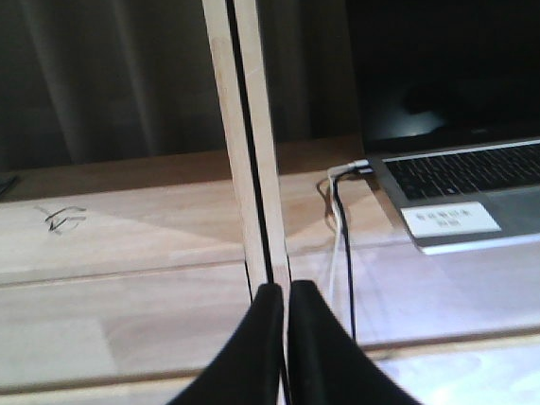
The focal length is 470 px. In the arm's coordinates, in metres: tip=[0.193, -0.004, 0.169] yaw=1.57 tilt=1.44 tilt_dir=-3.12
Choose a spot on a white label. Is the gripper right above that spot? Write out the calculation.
White label: pixel (468, 217)
Spot straight below the gripper: below the image
Offset right in the image ≈ 0.163 m
Offset up in the image ≈ 0.299 m
Image right, in the arm's axes = (cos(yaw), sin(yaw)) = (cos(1.57), sin(1.57)) = (0.001, 1.000)
Image up, in the arm's axes = (-sin(yaw), cos(yaw)) = (-1.000, 0.001)
Move = offset right × image right + offset up × image up = 0.163 × (0.001, 1.000) + 0.299 × (-1.000, 0.001) = (-0.299, 0.163) m
Goal = tip + move = (0.193, -0.004) + (-0.299, 0.163) = (-0.106, 0.159) m
Length of the move = √((-0.299)² + 0.163²) = 0.341 m
Lined up (within 0.02 m)? 0.341 ≥ 0.02, so no
